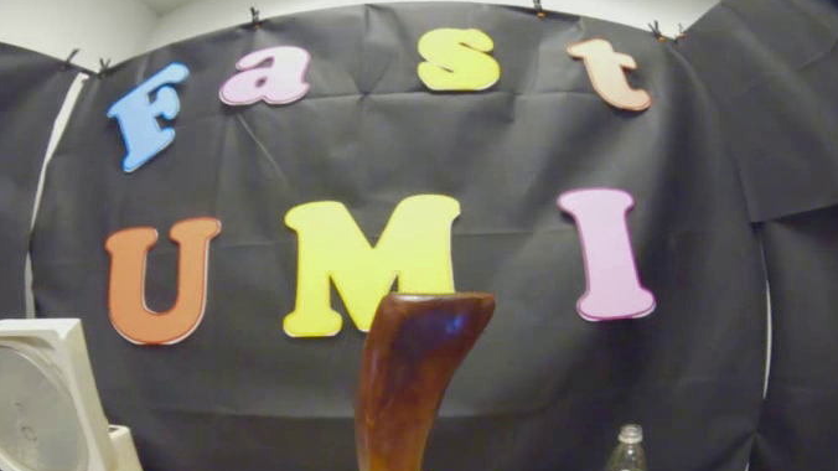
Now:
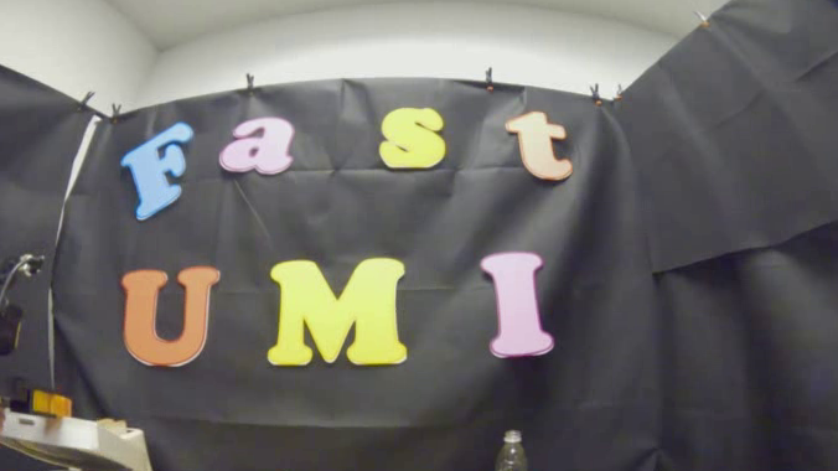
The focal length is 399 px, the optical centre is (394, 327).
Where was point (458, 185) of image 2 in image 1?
[518, 110]
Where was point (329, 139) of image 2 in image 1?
[353, 63]
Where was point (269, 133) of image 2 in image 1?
[279, 61]
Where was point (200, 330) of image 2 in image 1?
[198, 295]
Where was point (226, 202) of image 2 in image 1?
[228, 141]
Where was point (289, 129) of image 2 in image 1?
[304, 56]
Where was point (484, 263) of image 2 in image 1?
[561, 201]
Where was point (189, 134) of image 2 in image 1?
[184, 74]
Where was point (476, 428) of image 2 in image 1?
[557, 414]
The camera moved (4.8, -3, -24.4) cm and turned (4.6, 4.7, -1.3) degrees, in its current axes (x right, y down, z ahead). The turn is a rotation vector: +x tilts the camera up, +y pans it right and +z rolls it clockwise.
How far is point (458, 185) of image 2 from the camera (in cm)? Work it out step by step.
Same point in image 1: (518, 110)
Lens distortion: too large to triangulate
Depth by eye ~ 103.3 cm
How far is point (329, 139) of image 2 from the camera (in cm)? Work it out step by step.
Same point in image 1: (353, 63)
Lens distortion: too large to triangulate
Depth by eye ~ 102.7 cm
